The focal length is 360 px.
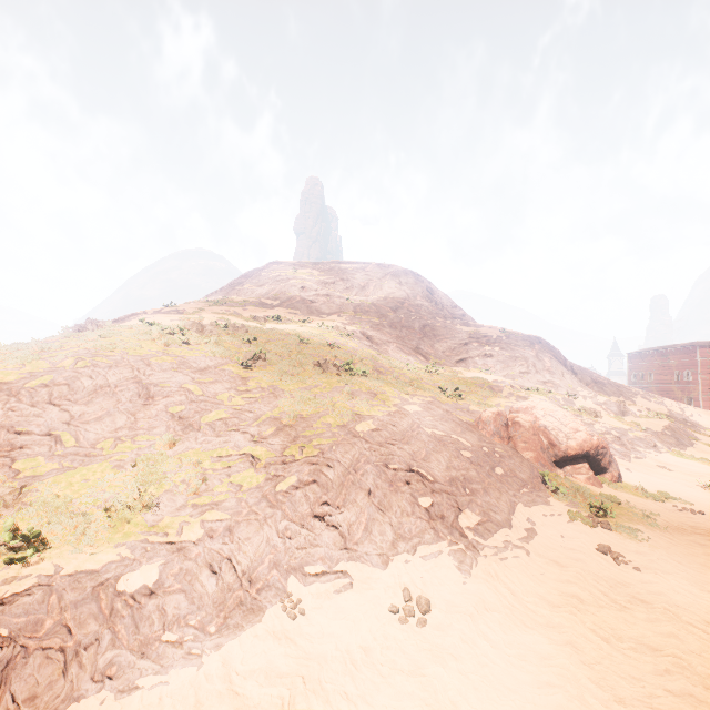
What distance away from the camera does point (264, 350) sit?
50.8 ft

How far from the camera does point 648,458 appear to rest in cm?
1892

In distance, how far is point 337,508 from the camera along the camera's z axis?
7.71 metres

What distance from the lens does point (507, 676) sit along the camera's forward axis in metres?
5.02

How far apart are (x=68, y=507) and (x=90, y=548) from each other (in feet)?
4.28

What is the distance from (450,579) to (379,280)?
1786 inches

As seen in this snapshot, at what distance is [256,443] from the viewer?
8977mm

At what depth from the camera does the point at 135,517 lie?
6.37m

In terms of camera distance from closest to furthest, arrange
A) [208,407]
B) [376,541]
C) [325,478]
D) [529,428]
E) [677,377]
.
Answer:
[376,541]
[325,478]
[208,407]
[529,428]
[677,377]

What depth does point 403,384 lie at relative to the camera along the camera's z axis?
1544 centimetres

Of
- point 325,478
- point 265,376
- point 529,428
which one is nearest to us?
point 325,478

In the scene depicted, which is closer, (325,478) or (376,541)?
(376,541)

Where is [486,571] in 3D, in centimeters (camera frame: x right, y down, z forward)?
(262, 432, 707)

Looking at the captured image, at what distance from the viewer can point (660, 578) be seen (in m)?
7.70

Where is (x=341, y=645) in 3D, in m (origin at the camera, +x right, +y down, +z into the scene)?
(-0.21, 4.34, 5.31)

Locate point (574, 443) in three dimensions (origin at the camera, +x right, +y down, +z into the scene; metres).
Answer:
(7.92, 3.19, 12.84)

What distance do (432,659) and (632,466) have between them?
621 inches

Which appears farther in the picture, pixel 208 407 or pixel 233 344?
pixel 233 344

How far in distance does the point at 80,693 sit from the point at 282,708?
243cm

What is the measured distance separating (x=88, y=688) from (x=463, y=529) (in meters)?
6.87

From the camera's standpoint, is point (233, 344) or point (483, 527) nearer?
point (483, 527)

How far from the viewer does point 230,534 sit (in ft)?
21.5

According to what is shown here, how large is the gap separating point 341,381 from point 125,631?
8.99 metres
